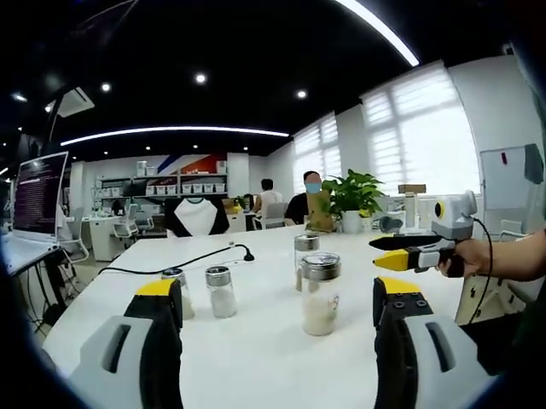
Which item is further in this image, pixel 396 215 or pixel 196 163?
pixel 196 163

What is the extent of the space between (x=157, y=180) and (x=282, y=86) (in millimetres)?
4149

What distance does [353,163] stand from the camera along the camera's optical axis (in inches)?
109.52

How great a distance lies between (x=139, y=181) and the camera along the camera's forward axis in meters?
2.77

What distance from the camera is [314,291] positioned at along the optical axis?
207 mm

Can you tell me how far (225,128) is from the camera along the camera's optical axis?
11.164ft

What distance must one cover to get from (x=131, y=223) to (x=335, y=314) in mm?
3377

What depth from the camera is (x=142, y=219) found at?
124.44 inches

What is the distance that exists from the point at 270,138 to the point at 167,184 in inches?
130.66

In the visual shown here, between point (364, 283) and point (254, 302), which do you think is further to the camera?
point (364, 283)

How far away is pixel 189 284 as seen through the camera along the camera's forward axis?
378mm

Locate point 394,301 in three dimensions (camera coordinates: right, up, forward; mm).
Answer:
(60, -52, 68)

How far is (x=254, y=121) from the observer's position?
12.895ft

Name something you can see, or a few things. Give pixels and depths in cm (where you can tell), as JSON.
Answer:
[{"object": "potted plant", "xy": [351, 198], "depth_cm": 87.8}, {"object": "white table", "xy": [256, 358]}, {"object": "seasoning bottle", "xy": [320, 292], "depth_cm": 20.4}]

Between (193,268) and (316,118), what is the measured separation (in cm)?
378.0

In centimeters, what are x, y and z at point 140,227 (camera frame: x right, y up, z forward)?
(-304.0, -55.3, 303.2)

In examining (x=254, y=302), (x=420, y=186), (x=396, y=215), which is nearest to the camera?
(x=254, y=302)

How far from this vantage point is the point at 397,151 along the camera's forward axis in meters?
2.03
